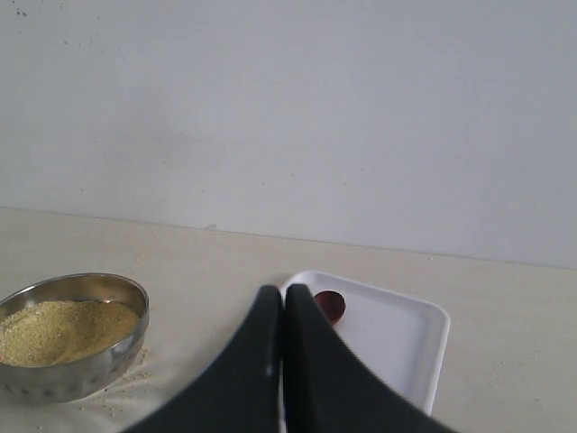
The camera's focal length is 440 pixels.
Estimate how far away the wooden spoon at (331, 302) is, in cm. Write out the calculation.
True size ≈ 3.7 cm
Endpoints: (324, 291), (341, 317)
Size in pixels = √((341 − 324)² + (317 − 291)²) = 31 px
Distance = focal length × true size ÷ size in pixels = 440 × 3.7 ÷ 31 = 52.5 cm
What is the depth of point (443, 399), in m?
0.403
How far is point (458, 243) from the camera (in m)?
0.668
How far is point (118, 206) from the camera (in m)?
0.752
